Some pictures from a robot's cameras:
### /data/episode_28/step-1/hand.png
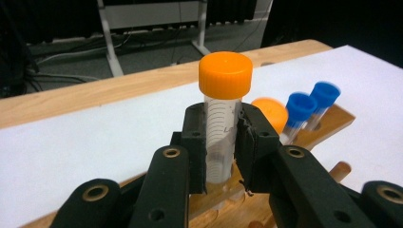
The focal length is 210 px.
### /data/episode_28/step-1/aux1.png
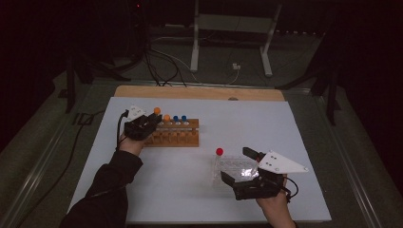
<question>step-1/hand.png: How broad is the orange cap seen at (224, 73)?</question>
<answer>About 1.8 centimetres.</answer>
